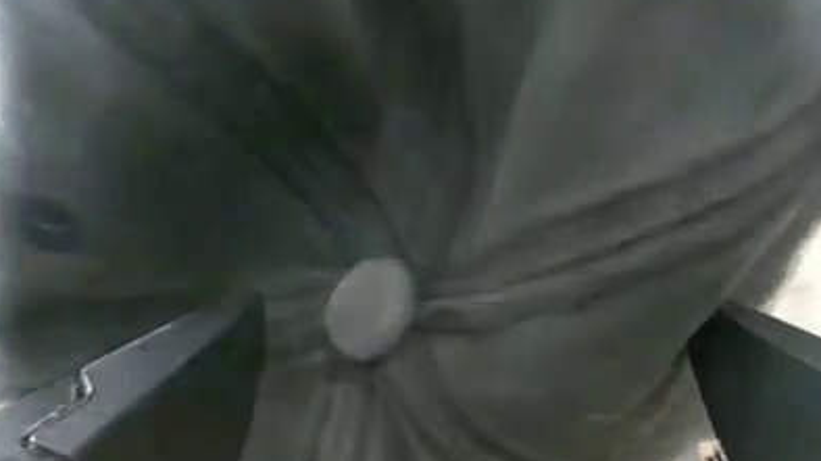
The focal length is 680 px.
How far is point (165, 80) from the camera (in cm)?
9.9
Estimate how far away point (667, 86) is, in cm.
8.6
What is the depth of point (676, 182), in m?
0.09
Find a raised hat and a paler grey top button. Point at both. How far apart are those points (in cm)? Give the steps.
Raised hat: at (421, 213), depth ≈ 10.4 cm
Paler grey top button: at (363, 307), depth ≈ 10.4 cm
Difference in the image plane ≈ 1.7 cm
Depth difference = 10.4 - 10.4 = 0.0 cm
Total distance = √(difference in the image plane² + depth difference²) = √(1.7² + 0.0²) = 1.7 cm
